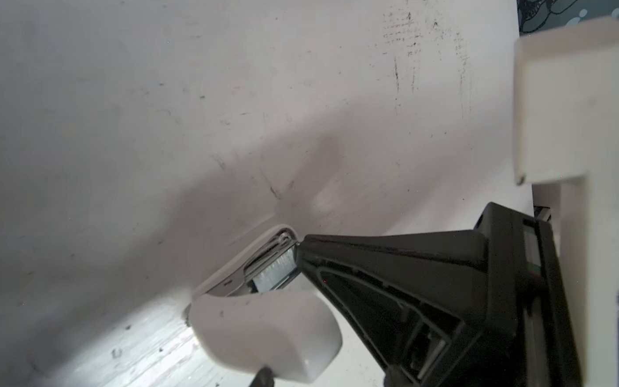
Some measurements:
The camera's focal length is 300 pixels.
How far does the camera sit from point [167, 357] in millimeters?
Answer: 127
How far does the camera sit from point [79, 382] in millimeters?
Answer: 110
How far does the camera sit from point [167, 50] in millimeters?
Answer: 126
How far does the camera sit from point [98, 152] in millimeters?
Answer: 113
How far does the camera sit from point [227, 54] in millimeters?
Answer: 141
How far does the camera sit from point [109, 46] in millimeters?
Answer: 115
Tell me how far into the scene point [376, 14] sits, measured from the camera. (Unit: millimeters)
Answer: 201
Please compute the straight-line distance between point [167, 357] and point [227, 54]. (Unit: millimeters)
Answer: 127
